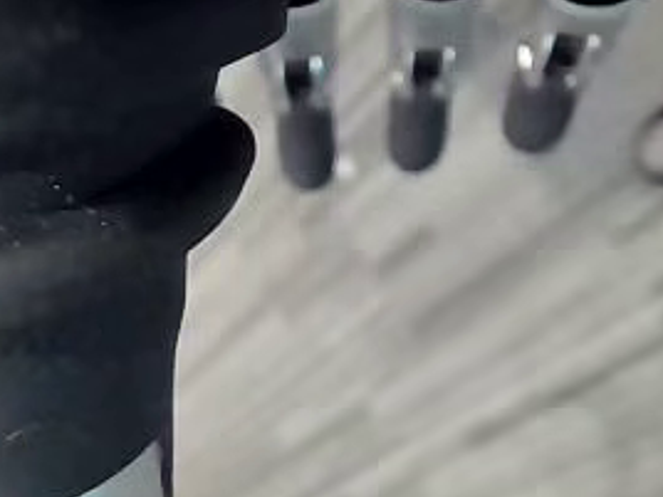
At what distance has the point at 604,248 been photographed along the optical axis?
59.7cm

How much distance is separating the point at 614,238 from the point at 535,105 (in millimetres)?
460

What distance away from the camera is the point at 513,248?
648 mm

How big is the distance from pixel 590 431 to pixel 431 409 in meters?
0.161

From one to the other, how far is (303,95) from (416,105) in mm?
30

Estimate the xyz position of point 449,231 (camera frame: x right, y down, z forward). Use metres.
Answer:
(0.110, -0.016, 0.685)

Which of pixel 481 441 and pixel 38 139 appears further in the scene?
pixel 481 441

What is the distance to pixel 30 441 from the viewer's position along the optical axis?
0.206 feet

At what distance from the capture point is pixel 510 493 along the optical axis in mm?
704

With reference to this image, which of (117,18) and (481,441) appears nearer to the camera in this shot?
(117,18)

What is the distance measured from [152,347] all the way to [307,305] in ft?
2.479

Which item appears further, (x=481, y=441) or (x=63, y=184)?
(x=481, y=441)

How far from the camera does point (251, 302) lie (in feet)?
2.898

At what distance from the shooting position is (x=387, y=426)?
786 mm

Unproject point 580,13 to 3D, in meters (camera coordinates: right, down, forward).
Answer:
(0.049, -0.047, 0.145)

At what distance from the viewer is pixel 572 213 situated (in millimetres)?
608

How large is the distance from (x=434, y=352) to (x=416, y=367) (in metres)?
0.029

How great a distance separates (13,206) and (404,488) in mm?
785

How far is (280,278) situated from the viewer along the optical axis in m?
0.840

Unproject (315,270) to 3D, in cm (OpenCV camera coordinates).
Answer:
(-1.6, 2.4, 80.2)

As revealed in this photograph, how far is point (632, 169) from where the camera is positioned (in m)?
0.571
